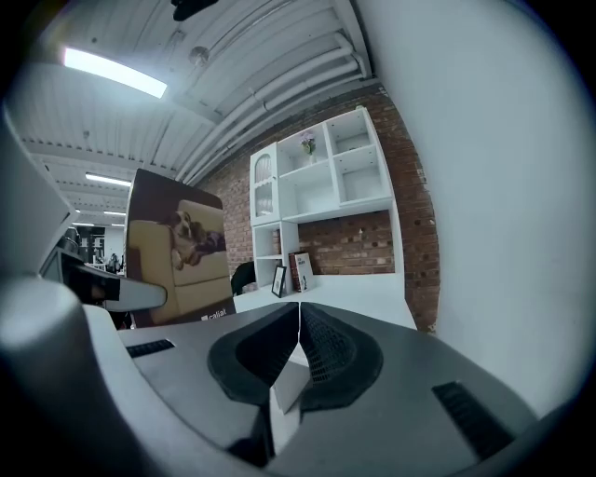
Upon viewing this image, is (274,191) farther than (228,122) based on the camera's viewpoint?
No

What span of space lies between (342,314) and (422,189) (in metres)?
1.15

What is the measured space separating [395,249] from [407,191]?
435 mm

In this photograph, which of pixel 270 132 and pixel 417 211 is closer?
pixel 417 211

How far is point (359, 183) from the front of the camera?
934 millimetres

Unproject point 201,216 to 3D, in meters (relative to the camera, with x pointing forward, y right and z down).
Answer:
(0.188, -0.147, -0.028)

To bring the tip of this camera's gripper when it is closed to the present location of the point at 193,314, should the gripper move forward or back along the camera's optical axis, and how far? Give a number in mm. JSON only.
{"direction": "forward", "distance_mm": 45}

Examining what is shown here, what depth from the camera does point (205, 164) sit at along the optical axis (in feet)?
6.54

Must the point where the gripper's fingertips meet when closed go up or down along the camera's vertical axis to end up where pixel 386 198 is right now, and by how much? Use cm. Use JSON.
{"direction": "up", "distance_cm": 24.1}

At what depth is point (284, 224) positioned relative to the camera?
3.286 feet

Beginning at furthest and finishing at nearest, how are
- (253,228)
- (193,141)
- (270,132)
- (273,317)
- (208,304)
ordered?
(193,141) → (270,132) → (253,228) → (208,304) → (273,317)

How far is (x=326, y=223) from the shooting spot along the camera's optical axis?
1.14m

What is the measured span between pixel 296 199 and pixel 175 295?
112.5 centimetres

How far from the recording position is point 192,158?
1.76m

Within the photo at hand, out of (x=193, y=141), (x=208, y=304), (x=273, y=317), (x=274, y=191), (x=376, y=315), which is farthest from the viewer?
(x=193, y=141)

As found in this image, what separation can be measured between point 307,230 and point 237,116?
1.49 metres

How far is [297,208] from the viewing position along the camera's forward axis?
46.42 inches

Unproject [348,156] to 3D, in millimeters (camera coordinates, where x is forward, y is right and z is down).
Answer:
(775, 306, -480)

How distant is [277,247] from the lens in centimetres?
133.2

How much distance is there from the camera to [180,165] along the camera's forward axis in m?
2.31

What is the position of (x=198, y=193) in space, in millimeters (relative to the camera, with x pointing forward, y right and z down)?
(186, -154, -65)

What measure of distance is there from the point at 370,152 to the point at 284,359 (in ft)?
3.17

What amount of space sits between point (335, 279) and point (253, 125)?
193.3cm

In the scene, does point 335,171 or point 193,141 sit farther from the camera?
point 193,141

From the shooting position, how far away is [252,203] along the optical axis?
1110 millimetres

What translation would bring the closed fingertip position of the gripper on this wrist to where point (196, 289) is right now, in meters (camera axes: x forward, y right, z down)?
(0.056, -0.134, 0.021)

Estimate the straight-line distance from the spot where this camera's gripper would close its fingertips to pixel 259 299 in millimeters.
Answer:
859
